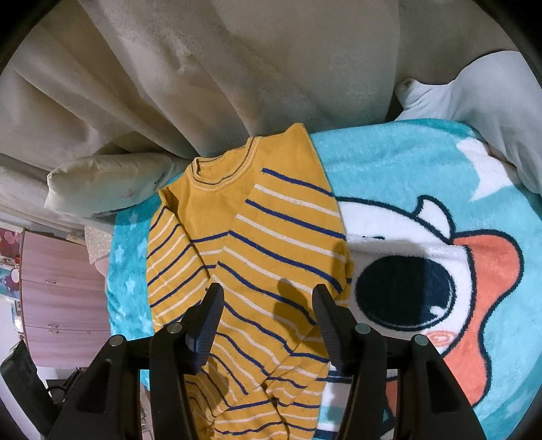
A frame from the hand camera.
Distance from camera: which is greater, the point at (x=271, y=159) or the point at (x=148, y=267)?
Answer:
The point at (x=148, y=267)
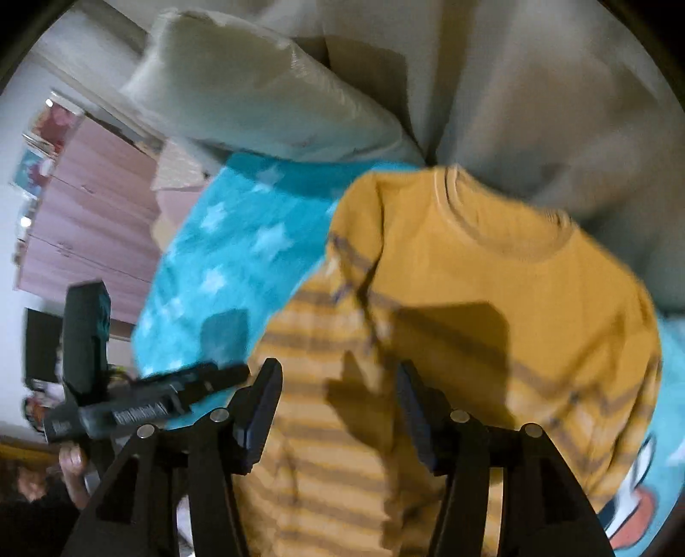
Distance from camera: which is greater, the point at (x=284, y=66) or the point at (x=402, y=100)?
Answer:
The point at (x=402, y=100)
